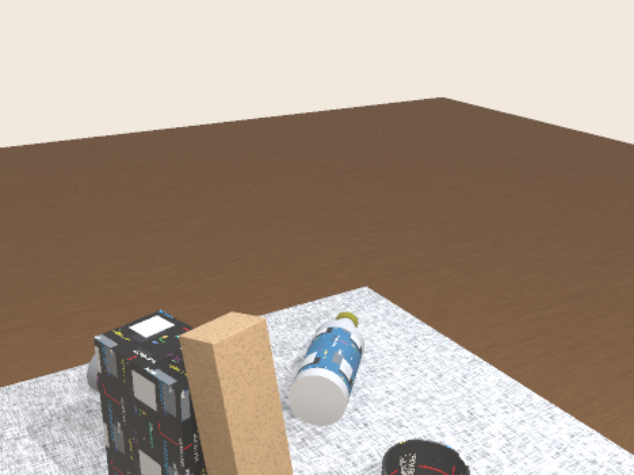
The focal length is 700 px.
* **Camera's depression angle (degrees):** 22°
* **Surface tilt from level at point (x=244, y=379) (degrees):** 77°
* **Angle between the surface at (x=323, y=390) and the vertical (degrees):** 0°
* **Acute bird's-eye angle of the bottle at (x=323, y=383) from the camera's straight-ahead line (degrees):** 12°
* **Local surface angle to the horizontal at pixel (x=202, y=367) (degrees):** 90°
